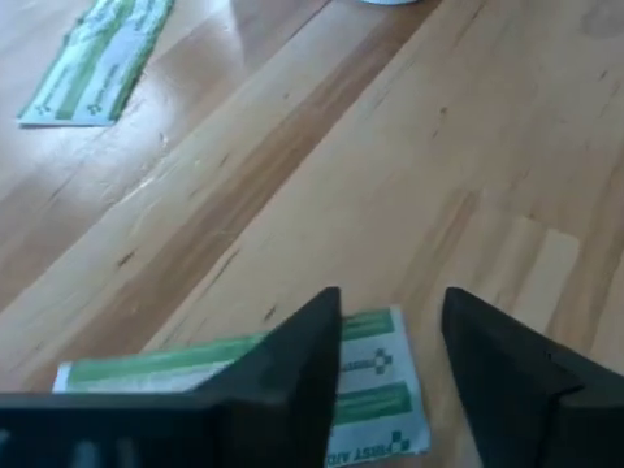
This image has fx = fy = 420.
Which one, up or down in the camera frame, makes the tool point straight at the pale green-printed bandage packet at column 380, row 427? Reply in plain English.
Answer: In the wrist camera frame, the gripper points at the pale green-printed bandage packet at column 380, row 427 by going down.
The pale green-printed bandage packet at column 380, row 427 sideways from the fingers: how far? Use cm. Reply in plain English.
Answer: The lateral move that lines the hand up with the pale green-printed bandage packet at column 380, row 427 is 0.6 cm to the left.
